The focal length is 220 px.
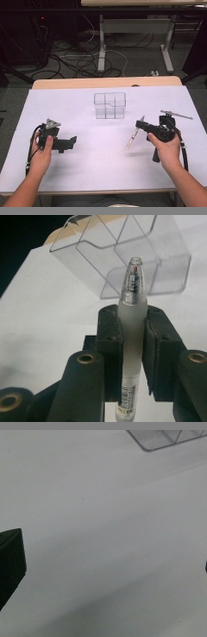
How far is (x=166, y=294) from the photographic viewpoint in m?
0.257

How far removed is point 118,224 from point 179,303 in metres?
0.115

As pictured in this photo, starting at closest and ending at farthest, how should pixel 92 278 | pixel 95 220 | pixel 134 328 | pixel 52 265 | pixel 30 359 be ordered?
pixel 134 328 → pixel 95 220 → pixel 92 278 → pixel 30 359 → pixel 52 265

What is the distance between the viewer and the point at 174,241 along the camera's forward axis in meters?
0.236

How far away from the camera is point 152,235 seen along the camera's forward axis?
19.7cm

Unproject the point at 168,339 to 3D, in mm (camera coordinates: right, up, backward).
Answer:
(23, -7, -77)

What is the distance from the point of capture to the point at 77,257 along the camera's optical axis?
0.248 meters

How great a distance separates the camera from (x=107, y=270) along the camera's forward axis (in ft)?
0.826

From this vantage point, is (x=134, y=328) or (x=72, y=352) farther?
(x=72, y=352)

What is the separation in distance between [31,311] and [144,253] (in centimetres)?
28.9

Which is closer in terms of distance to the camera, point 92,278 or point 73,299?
point 92,278

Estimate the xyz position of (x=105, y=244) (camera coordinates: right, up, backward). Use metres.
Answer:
(0.003, 0.089, -0.264)

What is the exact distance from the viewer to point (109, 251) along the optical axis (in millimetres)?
221

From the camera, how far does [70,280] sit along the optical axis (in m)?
0.408

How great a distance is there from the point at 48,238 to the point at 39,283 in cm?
24.2

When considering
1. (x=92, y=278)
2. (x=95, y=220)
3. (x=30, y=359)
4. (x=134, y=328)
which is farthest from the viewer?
(x=30, y=359)

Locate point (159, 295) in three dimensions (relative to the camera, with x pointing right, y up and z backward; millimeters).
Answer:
(66, 27, -264)

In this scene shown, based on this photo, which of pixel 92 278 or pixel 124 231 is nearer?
pixel 124 231

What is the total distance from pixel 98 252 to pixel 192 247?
125 mm

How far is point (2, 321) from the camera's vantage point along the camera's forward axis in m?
0.484

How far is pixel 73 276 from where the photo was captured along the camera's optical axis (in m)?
0.409

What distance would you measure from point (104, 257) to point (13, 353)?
0.251 m
